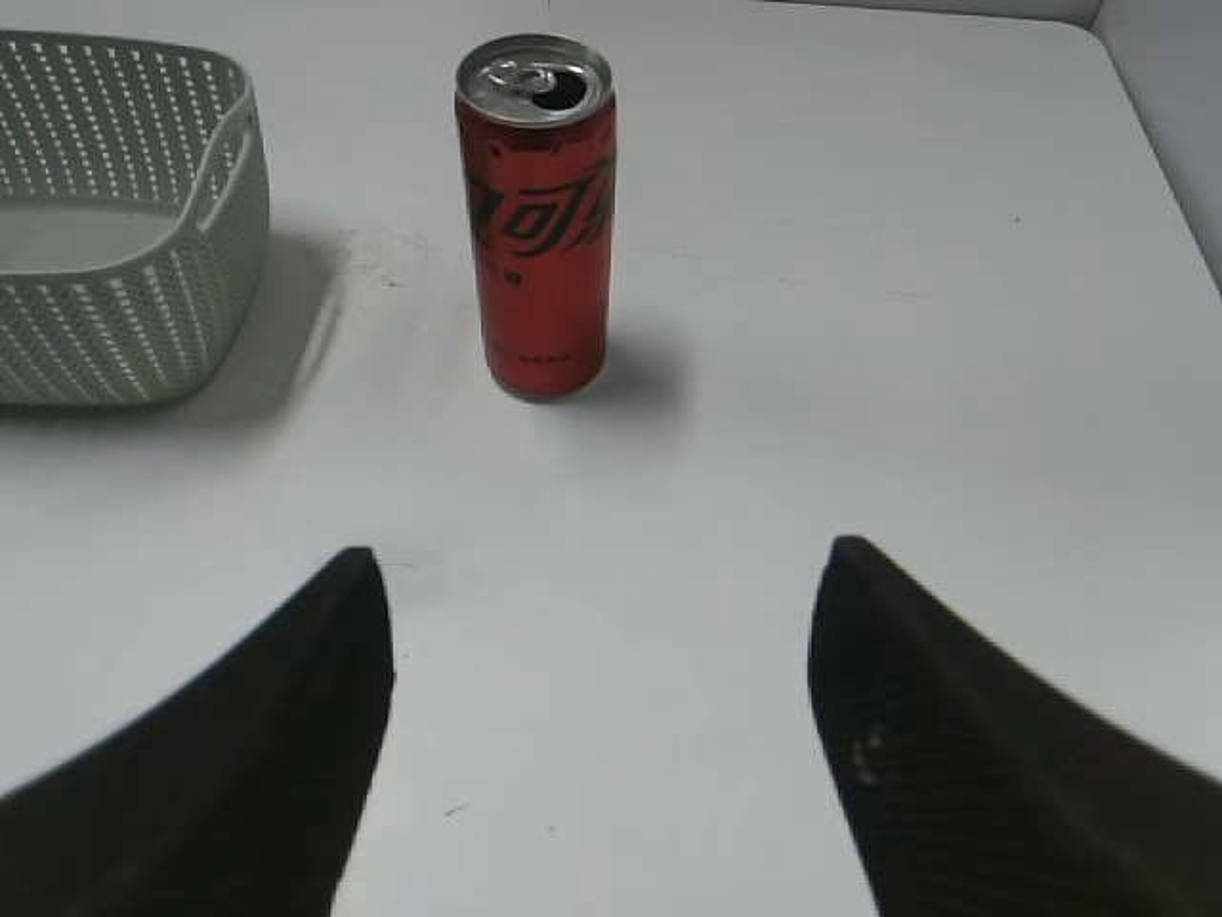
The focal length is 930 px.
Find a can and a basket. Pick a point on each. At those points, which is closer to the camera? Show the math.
Can: at (537, 96), depth ≈ 30.9 cm
Basket: at (134, 172), depth ≈ 44.9 cm
Comparison: 30.9 < 44.9
Closer: can
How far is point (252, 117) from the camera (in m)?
0.38
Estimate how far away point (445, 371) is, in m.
0.41
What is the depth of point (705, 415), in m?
0.40
